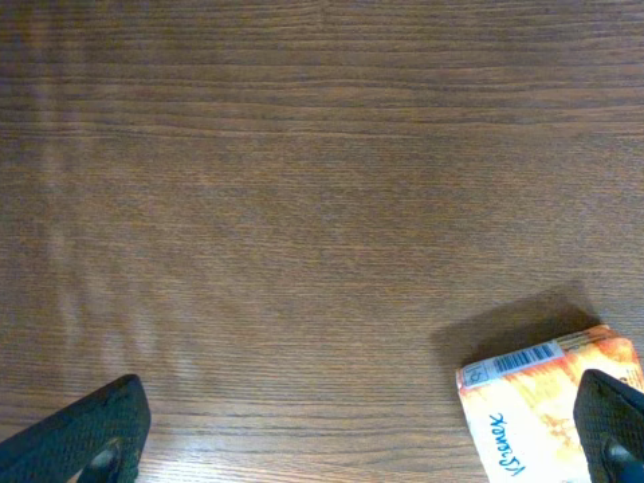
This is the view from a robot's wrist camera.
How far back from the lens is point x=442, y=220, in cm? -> I'd say 20.4 centimetres.
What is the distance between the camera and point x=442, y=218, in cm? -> Roughly 20.4 centimetres.
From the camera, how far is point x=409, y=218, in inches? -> Roughly 8.2 inches.
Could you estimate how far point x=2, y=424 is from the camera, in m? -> 0.272 metres from the camera.
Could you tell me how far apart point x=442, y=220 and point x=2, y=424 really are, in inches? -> I'd say 11.0 inches.
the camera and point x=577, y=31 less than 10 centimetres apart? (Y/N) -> N
